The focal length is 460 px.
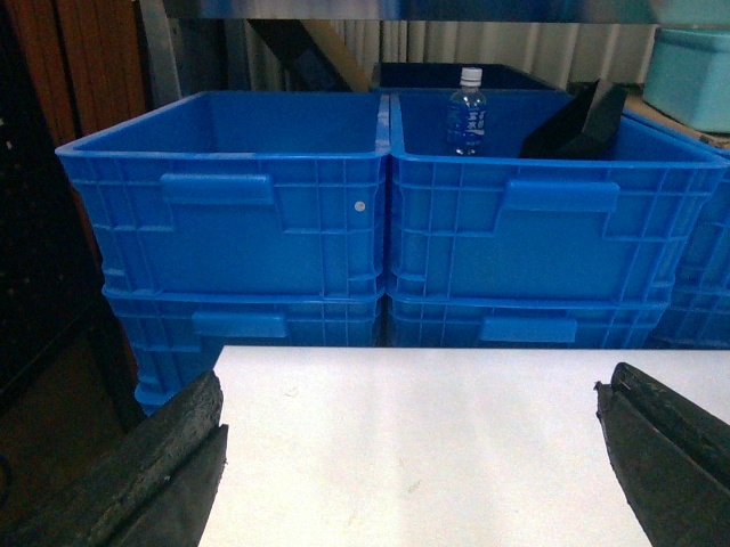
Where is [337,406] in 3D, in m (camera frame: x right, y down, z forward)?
(-0.036, 0.116, 0.435)

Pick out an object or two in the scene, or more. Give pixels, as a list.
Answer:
- shiny steel rail (343, 10)

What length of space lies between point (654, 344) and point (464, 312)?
26.1 centimetres

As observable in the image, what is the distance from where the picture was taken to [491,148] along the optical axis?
2.670ft

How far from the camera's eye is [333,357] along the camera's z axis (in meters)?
0.496

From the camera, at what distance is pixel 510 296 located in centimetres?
49.9

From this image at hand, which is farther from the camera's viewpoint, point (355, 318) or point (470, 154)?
point (470, 154)

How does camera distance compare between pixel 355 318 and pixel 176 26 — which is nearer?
pixel 355 318

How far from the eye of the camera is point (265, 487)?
0.359 meters

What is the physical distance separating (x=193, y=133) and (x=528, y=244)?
1.745 feet

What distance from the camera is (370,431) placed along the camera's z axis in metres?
0.409

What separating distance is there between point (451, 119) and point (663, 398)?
0.698 meters

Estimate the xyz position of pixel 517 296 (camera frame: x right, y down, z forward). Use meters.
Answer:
(0.154, 0.014, 0.498)

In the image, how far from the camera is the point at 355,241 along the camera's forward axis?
0.464 m

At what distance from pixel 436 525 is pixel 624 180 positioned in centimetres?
34.2

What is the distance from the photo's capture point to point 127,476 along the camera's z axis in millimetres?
68

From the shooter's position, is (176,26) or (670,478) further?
(176,26)

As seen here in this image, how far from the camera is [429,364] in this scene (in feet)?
1.599
